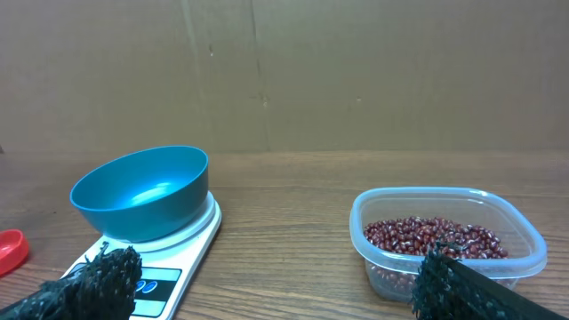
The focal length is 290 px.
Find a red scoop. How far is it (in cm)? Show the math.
Pixel: (14, 247)
Edges: (14, 229), (14, 268)
Span in pixels = 268 - 229 = 39 px
Real span ≈ 5.3 cm
Distance = focal length × real span / span in pixels = 290 × 5.3 / 39 = 39.4 cm
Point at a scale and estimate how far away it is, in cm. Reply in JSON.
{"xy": [172, 253], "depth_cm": 34.4}
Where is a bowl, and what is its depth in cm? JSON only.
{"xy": [139, 214], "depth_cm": 30.8}
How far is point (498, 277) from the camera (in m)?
0.223
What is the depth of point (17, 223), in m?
0.485
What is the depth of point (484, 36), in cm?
47.4
